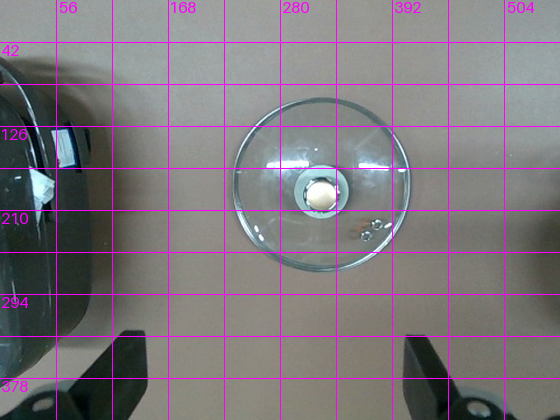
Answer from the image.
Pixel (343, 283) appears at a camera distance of 63 cm.
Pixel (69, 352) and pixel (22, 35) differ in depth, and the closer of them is pixel (22, 35).
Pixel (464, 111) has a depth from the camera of 56 cm.
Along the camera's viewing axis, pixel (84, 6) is 58 cm out.
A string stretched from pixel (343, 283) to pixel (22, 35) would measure 55 cm.
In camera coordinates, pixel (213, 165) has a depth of 61 cm.
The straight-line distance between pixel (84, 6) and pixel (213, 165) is 27 cm.
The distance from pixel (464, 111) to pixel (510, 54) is 9 cm.
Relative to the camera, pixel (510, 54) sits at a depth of 54 cm.
